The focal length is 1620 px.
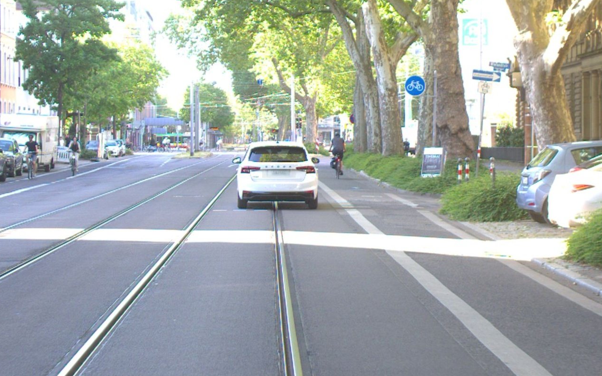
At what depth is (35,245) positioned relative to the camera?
2242cm

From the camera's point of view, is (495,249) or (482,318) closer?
(482,318)

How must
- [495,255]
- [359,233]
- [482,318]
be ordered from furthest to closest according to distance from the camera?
[359,233] → [495,255] → [482,318]

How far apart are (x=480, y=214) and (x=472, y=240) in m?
5.83

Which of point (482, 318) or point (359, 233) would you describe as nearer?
point (482, 318)

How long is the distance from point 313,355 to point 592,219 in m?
12.3

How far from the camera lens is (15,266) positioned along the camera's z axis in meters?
19.0

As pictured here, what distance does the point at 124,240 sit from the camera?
23.7 m

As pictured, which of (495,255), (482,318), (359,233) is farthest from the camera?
(359,233)

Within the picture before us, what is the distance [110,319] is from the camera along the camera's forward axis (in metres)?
13.4

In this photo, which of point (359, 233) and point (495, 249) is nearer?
point (495, 249)

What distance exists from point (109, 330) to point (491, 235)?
49.2 ft

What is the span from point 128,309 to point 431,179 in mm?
31572

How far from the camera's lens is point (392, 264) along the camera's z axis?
20.0 metres

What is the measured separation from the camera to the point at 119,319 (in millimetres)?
13623

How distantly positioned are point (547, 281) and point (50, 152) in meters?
49.5

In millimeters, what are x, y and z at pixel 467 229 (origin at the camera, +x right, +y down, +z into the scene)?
(2886, 720, 28275)

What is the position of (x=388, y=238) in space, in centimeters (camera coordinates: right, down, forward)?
(135, 77, 2496)

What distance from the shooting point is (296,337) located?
1268 centimetres

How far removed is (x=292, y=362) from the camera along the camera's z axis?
36.2 ft

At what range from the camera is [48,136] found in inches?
2605

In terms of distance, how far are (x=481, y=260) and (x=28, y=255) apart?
19.5 ft

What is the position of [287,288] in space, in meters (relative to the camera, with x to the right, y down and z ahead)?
(-0.13, 1.00, 16.25)
